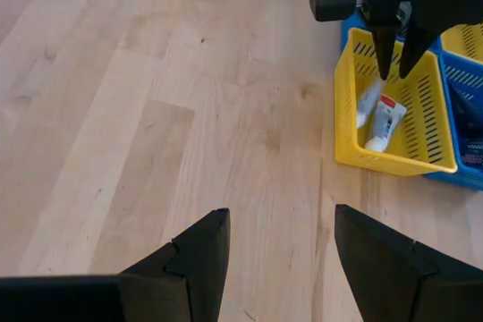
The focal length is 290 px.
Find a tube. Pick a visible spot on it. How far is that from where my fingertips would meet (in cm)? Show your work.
Where the fingertips would meet: at (280, 214), depth ≈ 11.0 cm
Tube: at (389, 113), depth ≈ 34.0 cm
Ahead = object depth - fingertip depth = 34.0 - 11.0 = 23.0 cm
Right of the fingertips ≈ 15.0 cm
Down from the fingertips ≈ -7.9 cm
Straight-line distance = √(ahead² + right² + down²) = √(23.0² + 15.0² + (-7.9)²) = 28.6 cm
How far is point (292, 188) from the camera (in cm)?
28.9
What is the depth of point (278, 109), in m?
0.320
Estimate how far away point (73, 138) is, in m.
0.254
